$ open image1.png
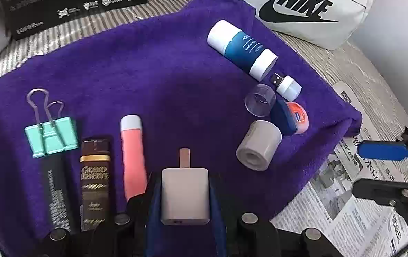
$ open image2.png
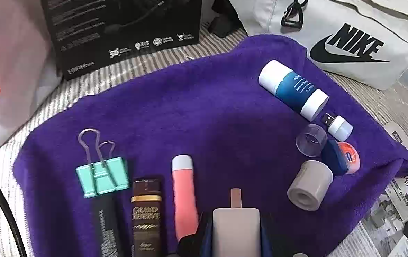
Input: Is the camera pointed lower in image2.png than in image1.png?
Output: no
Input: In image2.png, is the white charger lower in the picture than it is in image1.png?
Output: yes
